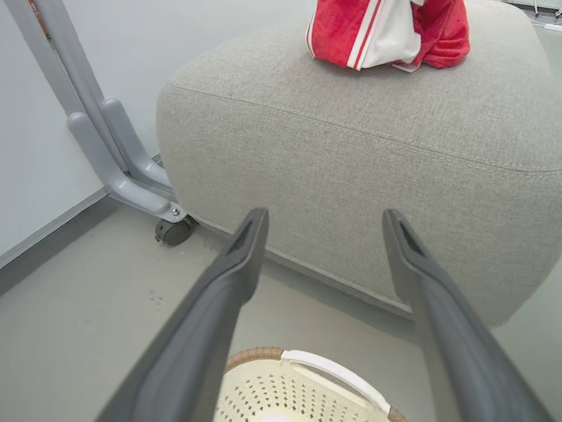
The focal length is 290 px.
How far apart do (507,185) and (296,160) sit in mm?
205

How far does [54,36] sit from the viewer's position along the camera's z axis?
48.2cm

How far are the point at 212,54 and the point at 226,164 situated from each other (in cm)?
17.1

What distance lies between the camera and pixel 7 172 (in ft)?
1.616

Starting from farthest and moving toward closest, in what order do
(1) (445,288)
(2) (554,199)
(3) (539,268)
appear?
(3) (539,268), (2) (554,199), (1) (445,288)

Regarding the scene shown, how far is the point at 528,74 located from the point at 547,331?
407 mm

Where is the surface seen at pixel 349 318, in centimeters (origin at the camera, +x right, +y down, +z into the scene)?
(11.4, 17.9, 47.0)

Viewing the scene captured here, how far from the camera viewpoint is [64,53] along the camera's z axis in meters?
0.502

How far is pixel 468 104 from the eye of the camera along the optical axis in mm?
263

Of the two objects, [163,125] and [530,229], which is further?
[163,125]

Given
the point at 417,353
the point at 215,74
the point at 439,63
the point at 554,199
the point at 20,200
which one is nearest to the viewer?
the point at 554,199

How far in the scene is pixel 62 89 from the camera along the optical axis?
51.8 cm

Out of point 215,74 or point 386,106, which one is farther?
point 215,74

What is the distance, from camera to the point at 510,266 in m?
0.252

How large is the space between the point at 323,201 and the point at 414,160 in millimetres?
106

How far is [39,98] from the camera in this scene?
1.623ft

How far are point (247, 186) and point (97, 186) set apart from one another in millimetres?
424

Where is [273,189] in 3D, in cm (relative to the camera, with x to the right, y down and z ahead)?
(-0.9, -2.6, 34.9)

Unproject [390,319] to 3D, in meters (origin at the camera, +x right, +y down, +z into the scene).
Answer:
(0.182, 0.181, 0.461)

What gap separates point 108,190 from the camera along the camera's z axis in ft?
2.091

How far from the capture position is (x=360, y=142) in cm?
27.7

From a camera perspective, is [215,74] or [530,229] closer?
[530,229]

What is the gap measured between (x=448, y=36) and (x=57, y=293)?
73.6 centimetres
